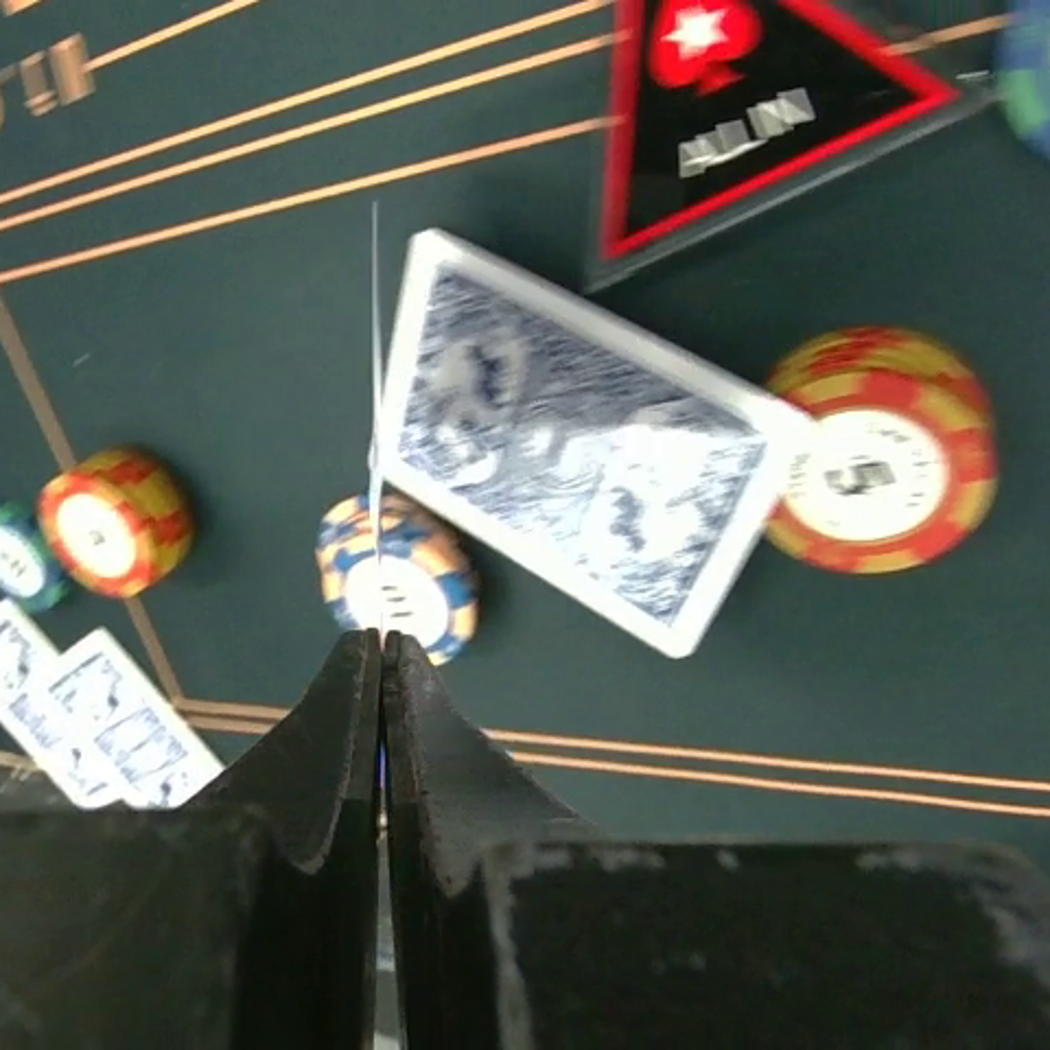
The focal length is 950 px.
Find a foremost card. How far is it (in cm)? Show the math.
Location: (576, 438)
Edge pixels: (390, 355), (753, 543)
Size in pixels = sqrt((753 - 390)**2 + (543 - 355)**2) = 409 px
Actual size ~ 8.6 cm
Depth = focal length * actual size / size in pixels = 950 * 8.6 / 409 = 20.0 cm
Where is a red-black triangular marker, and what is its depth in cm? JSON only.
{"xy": [771, 97], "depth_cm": 15.0}
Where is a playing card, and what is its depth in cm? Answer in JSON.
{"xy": [3, 655], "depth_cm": 36.8}
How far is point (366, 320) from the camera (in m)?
0.216
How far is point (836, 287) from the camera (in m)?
0.168
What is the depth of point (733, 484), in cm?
17.9
